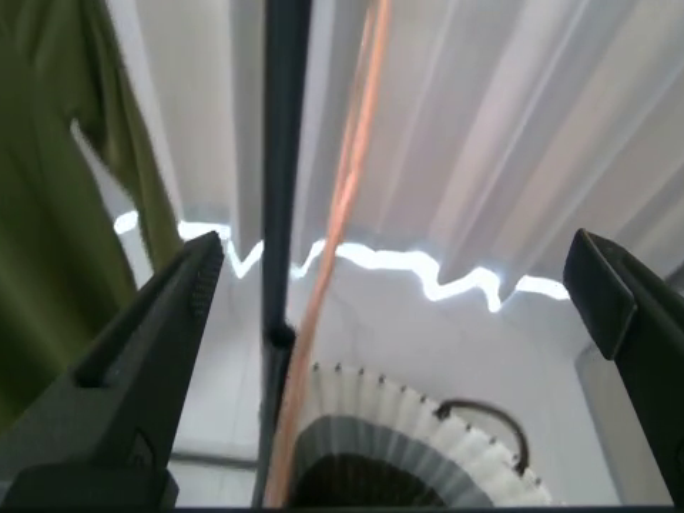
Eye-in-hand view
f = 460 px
Question: Can you tell how far the surface at column 392, row 294 is from the camera? Answer in centimeters. Number only.
Answer: 135.8

Question: The surface at column 315, row 166 is it farther from camera than the surface at column 205, row 198? Yes or no?
Answer: no

Question: Camera distance of the surface at column 329, row 403? Answer in centimeters. Number only.
Answer: 78.9

Question: how far apart the surface at column 329, row 403 and the surface at column 311, row 177
Answer in centimeters. Number only.
Answer: 51.4

Question: What's the distance from my viewpoint to the surface at column 485, row 133? Answer in centimeters. Number only.
Answer: 102.0

Question: If I'm looking through this camera, how far away is the surface at column 405, row 148? Answer in centimeters. Number only.
Answer: 107.1

